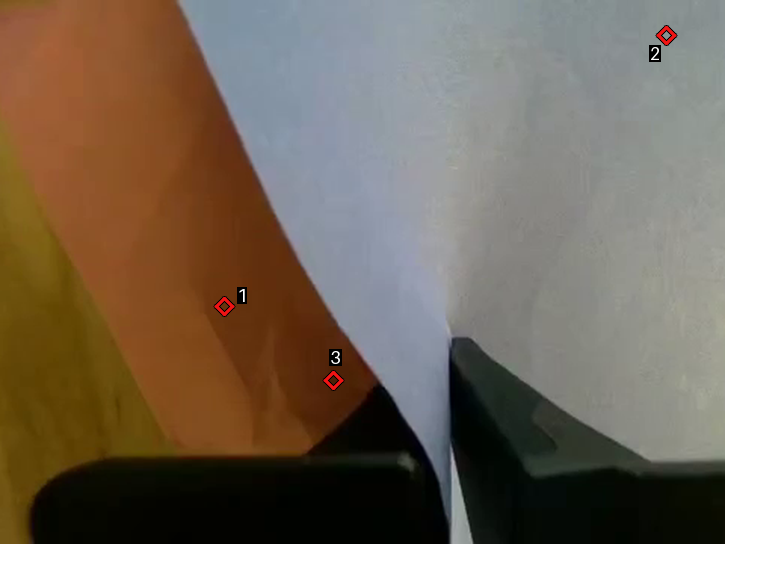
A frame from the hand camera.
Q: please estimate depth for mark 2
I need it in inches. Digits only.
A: 4.5
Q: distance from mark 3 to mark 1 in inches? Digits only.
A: 1.2
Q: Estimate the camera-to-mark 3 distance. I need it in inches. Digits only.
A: 4.5
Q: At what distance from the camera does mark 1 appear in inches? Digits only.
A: 4.5
